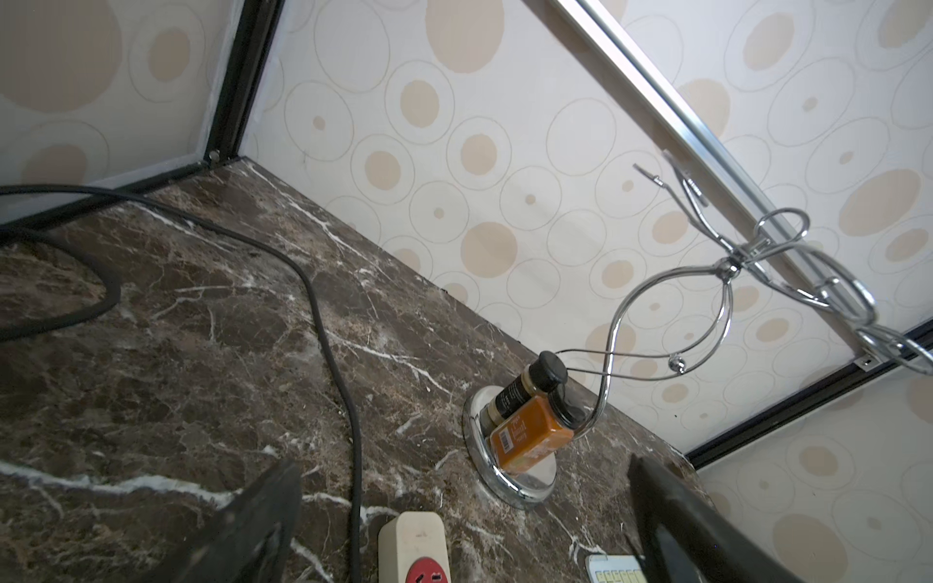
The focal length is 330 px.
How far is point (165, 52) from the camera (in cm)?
34.6
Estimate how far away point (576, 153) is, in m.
0.518
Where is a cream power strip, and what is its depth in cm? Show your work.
Location: (413, 541)
Endpoints: (378, 547), (446, 547)
Apparent size = 446 − 378 = 68 px
Real size ≈ 5.3 cm
Distance = focal length × real size ÷ apparent size = 330 × 5.3 ÷ 68 = 25.7 cm
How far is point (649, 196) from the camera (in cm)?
54.8
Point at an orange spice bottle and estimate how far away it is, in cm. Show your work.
Location: (536, 432)
Endpoints: (495, 457), (573, 404)
Apparent size = √((573 − 495)² + (457 − 404)²) = 94 px
Real size ≈ 10.5 cm
Distance = focal length × real size ÷ apparent size = 330 × 10.5 ÷ 94 = 36.9 cm
